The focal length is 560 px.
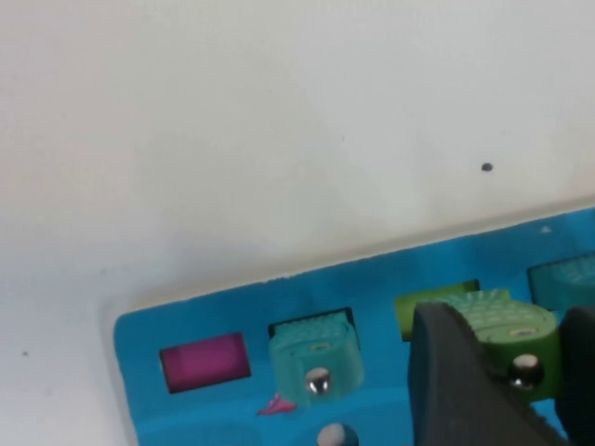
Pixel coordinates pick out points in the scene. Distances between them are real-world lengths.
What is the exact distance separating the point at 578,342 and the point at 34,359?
159mm

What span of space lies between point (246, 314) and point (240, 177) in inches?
1.69

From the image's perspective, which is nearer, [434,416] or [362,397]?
[434,416]

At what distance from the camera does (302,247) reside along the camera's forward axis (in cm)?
17.5

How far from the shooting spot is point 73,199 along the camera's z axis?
18.0 centimetres

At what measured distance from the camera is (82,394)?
0.185 metres

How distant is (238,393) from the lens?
0.561 ft

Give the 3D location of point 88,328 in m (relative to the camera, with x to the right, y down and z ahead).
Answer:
(-0.068, 0.032, 0.183)

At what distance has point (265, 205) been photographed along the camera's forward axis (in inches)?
6.95

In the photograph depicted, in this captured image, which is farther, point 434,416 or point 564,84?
point 564,84

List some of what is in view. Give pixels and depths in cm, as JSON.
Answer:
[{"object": "teal token", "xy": [313, 347], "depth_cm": 14.3}]

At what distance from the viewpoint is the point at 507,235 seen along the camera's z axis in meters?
0.163

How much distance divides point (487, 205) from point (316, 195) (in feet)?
0.170

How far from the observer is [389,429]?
172 mm

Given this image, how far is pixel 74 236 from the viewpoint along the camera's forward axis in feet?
0.594

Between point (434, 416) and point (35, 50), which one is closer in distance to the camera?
point (434, 416)

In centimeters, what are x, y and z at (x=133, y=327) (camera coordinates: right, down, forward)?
(-5.0, 3.0, 17.0)

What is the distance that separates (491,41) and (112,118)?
118 millimetres
